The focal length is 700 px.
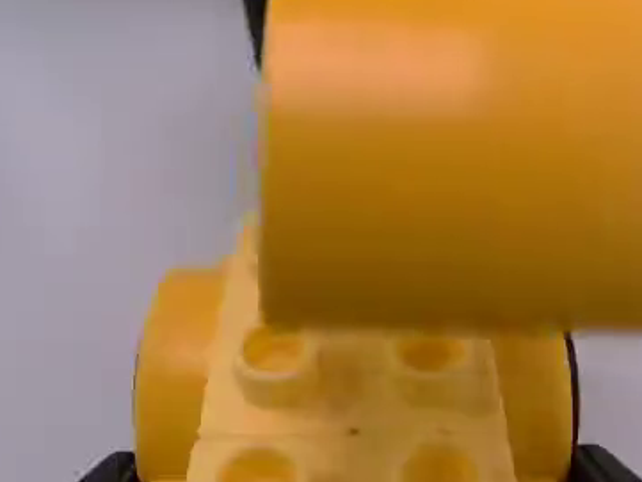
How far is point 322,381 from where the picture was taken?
0.068 metres

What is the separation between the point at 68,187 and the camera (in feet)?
0.566

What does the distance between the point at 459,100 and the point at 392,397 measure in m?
0.035

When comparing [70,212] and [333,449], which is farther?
[70,212]

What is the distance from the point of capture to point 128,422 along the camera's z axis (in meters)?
0.123

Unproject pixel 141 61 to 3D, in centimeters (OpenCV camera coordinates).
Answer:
(-5.6, -5.6, 22.1)

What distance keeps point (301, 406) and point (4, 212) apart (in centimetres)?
12.5

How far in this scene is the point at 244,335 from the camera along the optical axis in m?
0.072

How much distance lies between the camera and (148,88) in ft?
0.683

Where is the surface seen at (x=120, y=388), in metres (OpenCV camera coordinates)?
(-0.036, 0.027, 0.128)

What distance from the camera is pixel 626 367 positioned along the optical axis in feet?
0.422

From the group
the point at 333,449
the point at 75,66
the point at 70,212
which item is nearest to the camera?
the point at 333,449

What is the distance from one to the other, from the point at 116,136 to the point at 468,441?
0.151m

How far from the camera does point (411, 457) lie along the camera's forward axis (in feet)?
0.201

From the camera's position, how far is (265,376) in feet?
0.216

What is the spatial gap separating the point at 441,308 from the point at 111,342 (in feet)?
0.344

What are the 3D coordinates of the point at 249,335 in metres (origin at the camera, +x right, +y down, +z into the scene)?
(-0.007, 0.010, 0.071)

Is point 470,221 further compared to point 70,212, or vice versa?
point 70,212

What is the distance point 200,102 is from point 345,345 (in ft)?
0.476

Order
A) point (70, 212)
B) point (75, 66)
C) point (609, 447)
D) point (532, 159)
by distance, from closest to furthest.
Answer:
point (532, 159) → point (609, 447) → point (70, 212) → point (75, 66)

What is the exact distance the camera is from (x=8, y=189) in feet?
0.566

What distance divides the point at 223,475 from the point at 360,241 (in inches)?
1.17

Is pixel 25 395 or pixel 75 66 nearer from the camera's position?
pixel 25 395
